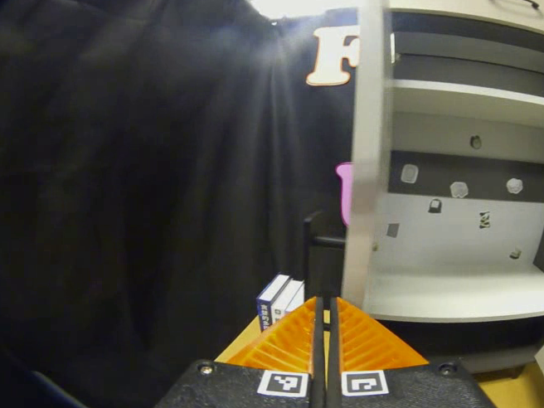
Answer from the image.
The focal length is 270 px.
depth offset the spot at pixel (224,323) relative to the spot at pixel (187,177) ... 15.4 cm
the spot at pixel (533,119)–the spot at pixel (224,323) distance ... 126.4 cm
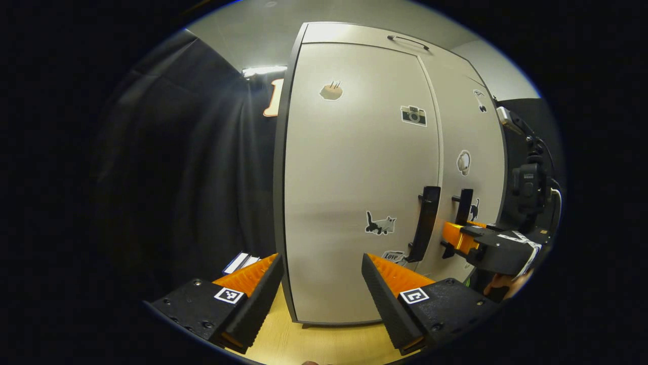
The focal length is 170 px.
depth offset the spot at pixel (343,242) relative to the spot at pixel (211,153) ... -47.2 cm
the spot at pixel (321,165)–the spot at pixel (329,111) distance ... 9.5 cm
